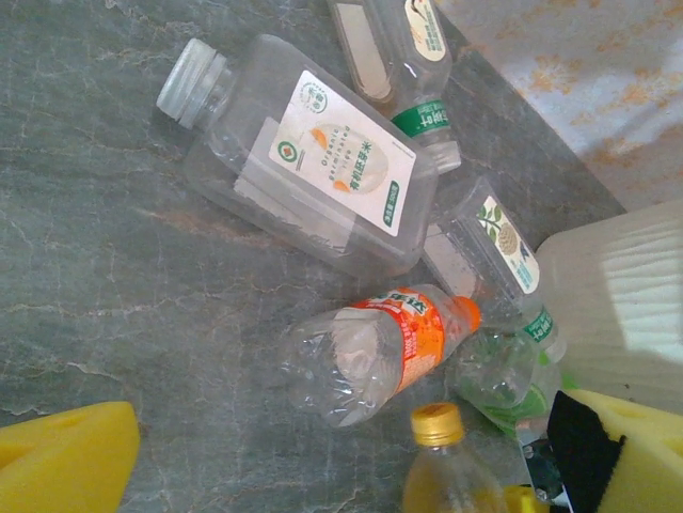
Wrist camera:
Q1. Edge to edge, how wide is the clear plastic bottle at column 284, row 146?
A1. Approximately 9.3cm.

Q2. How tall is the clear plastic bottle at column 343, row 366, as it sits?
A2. Approximately 6.0cm.

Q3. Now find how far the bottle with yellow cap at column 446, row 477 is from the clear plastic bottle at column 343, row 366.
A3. Approximately 11.8cm.

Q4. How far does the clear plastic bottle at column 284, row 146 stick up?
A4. Approximately 5.3cm.

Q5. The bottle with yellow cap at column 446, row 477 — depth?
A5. Approximately 25.7cm.

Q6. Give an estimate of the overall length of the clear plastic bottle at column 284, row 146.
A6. Approximately 16.0cm.

